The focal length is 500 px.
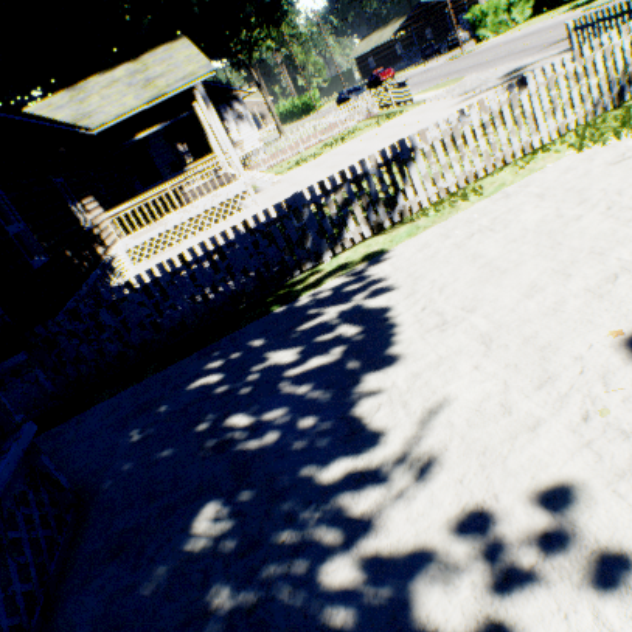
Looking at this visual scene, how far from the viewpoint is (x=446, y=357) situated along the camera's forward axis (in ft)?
15.1

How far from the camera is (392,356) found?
5053mm

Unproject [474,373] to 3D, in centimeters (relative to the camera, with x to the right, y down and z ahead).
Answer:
(135, 49, 424)

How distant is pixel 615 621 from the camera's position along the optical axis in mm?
2263

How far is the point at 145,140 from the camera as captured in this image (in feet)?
93.7

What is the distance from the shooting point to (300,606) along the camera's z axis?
3.03 m

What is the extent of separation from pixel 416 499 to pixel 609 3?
32.1m

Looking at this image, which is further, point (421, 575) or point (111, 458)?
point (111, 458)

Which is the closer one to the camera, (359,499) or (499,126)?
(359,499)

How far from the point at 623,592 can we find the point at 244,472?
9.67 ft

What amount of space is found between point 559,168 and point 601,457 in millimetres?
5983

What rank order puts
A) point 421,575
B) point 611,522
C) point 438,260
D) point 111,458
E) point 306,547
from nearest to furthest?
point 611,522, point 421,575, point 306,547, point 111,458, point 438,260

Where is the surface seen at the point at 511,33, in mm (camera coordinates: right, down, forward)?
(15102, -21815, 38171)

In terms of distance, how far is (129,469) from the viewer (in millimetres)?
5374

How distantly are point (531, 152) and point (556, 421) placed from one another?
690cm

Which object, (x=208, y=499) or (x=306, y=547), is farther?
(x=208, y=499)

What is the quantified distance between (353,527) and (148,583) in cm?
167

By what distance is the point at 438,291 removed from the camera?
5.86 m

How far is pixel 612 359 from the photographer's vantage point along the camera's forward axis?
368 cm

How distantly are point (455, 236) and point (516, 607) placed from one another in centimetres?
538

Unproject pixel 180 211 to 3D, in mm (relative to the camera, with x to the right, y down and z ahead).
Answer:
(-4677, -3594, 17142)

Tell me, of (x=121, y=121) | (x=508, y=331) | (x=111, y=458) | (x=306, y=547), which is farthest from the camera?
(x=121, y=121)

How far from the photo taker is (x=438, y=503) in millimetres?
3241
